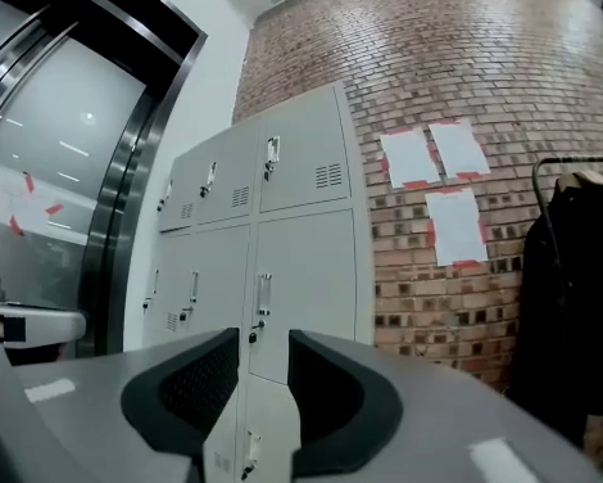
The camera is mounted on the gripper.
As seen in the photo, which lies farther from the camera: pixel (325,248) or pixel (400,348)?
Pixel (400,348)
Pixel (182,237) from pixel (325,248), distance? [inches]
23.2 inches
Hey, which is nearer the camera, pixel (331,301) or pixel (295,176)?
Pixel (331,301)
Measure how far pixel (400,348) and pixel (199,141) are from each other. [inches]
60.4 inches
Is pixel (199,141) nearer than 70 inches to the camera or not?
Yes
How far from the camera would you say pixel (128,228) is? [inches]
26.3 inches
